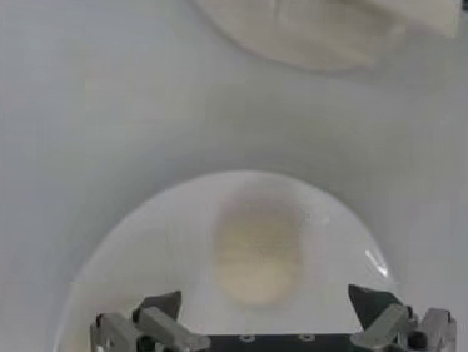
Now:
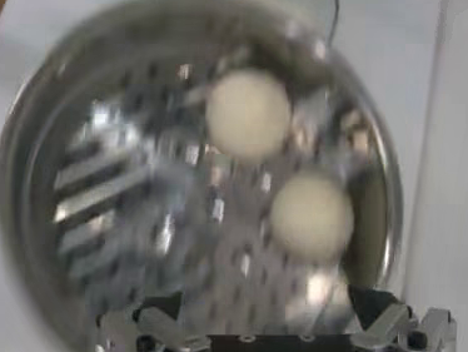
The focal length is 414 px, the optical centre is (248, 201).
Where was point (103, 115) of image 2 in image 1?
out of view
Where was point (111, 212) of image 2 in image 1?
out of view
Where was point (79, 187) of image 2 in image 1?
out of view
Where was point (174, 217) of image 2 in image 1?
out of view
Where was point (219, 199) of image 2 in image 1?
out of view
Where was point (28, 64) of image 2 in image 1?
out of view
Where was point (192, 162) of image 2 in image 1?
out of view
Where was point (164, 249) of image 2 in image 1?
out of view
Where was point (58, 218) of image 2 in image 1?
out of view
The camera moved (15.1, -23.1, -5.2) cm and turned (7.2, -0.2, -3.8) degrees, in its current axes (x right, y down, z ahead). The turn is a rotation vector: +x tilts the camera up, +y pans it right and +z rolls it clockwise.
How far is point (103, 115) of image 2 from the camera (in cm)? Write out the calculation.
Match in image 1: out of view, so can't triangulate
Depth ≈ 34.1 cm
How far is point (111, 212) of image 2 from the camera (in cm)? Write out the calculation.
Match in image 1: out of view, so can't triangulate
Depth ≈ 33.3 cm
